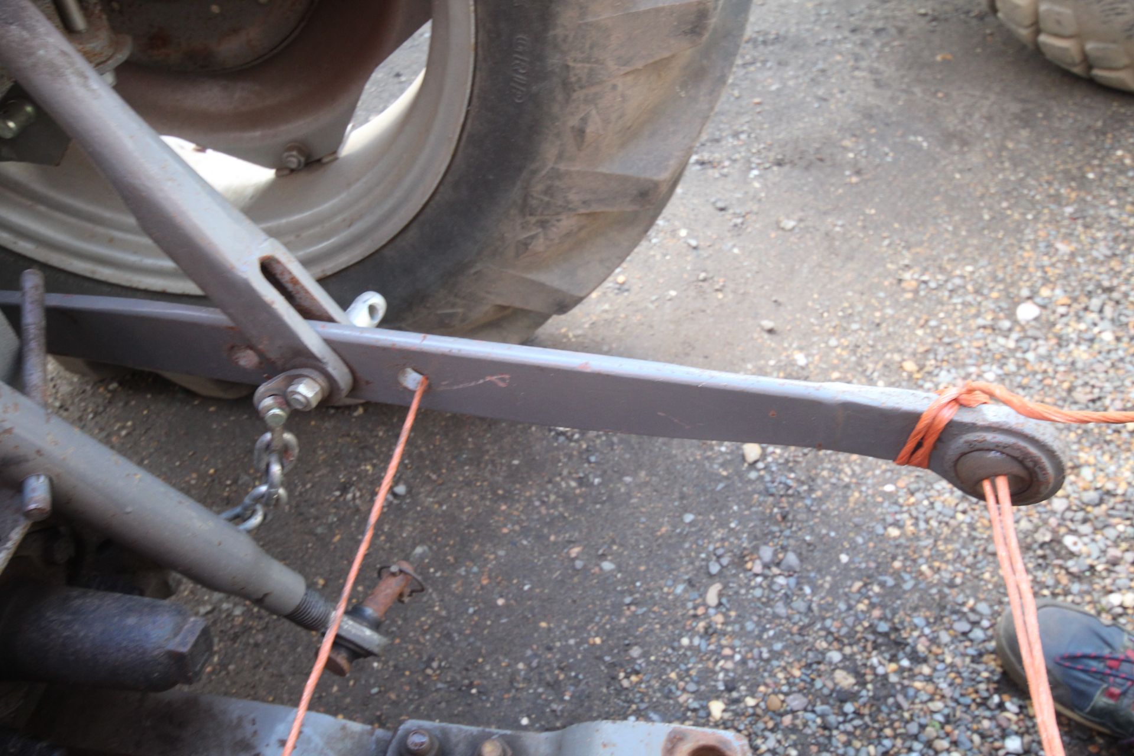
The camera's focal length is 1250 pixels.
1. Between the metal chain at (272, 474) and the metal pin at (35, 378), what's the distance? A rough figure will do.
7 inches
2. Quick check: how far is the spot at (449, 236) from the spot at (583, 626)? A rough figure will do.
16 inches
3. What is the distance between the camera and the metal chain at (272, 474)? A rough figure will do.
38 inches
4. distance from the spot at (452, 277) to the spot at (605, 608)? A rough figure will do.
14 inches
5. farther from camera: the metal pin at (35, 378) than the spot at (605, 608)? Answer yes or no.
No
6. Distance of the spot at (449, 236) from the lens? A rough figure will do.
44 inches
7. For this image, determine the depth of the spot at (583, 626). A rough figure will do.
49 inches
